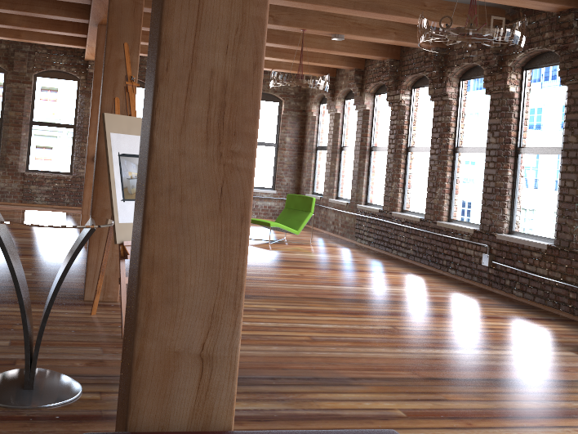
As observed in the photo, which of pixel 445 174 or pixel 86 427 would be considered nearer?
pixel 86 427

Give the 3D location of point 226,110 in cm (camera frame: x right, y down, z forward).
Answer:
(-17, -28, 192)

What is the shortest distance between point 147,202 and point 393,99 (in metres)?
10.2

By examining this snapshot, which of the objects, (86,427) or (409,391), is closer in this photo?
(86,427)

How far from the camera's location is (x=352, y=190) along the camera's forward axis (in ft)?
43.6

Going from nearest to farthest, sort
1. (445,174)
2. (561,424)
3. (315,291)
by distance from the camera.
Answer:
(561,424)
(315,291)
(445,174)

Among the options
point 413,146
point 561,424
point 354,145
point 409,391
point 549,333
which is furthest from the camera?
point 354,145

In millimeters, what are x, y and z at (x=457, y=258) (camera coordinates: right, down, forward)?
(2202, 535, 9652)

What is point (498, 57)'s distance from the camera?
28.7ft

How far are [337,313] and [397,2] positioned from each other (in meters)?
3.83

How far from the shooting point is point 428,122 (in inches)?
433

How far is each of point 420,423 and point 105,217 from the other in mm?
3323

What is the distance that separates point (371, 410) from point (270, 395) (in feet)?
1.86

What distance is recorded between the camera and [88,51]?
43.3 feet

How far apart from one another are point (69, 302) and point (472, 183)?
5728 mm

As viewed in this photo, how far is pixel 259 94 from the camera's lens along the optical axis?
1943mm

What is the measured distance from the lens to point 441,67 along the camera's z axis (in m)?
10.1

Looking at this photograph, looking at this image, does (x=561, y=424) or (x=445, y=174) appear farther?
(x=445, y=174)

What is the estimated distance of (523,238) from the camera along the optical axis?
27.7ft

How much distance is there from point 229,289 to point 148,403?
1.18 ft

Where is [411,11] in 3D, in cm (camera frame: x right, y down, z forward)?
(143, -239, 835)

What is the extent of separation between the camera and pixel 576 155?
24.6 feet

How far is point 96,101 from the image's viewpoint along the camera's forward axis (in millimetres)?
10236
